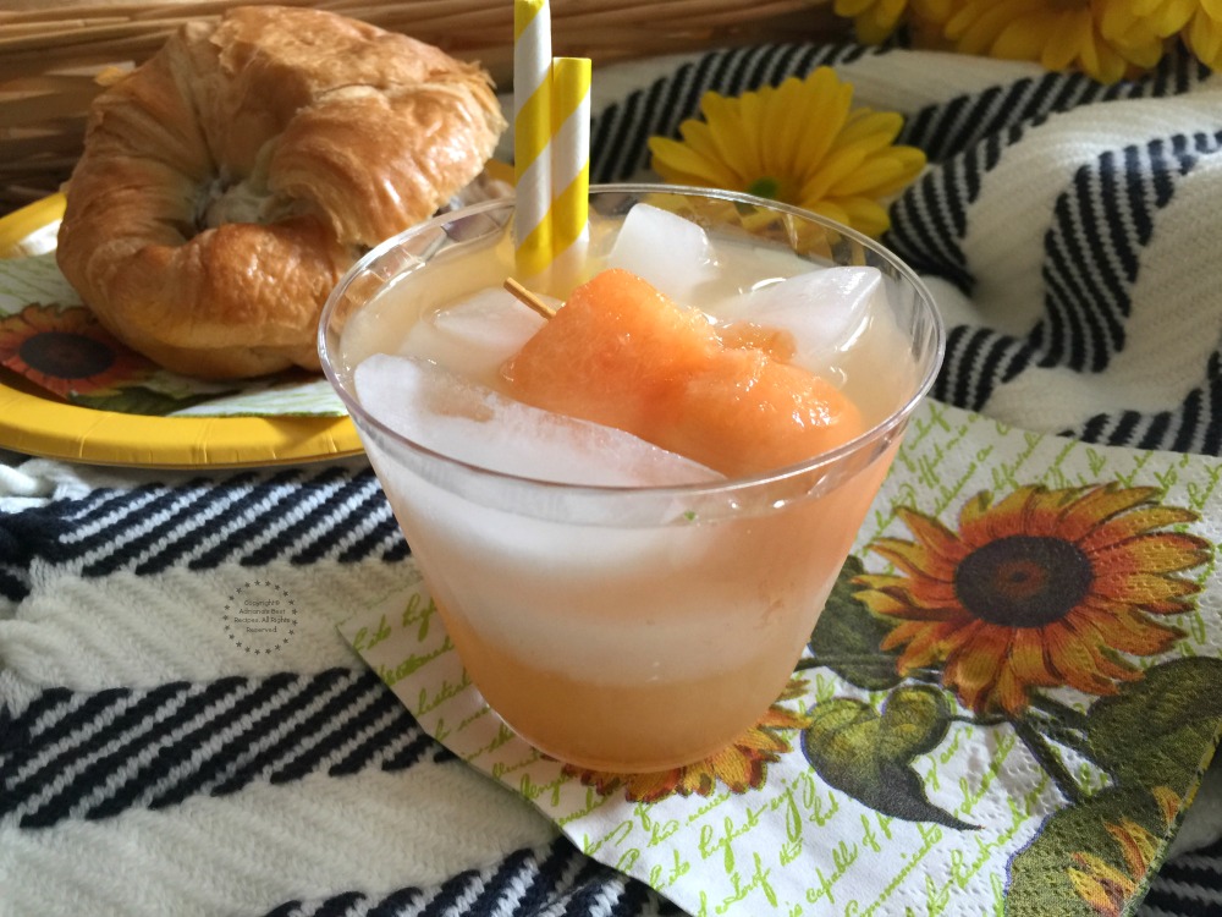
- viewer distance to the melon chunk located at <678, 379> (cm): 24.4
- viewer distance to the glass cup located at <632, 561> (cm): 23.3
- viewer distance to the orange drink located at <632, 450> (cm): 23.3
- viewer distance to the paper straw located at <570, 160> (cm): 27.0
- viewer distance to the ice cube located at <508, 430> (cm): 23.8
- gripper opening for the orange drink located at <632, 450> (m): 0.084
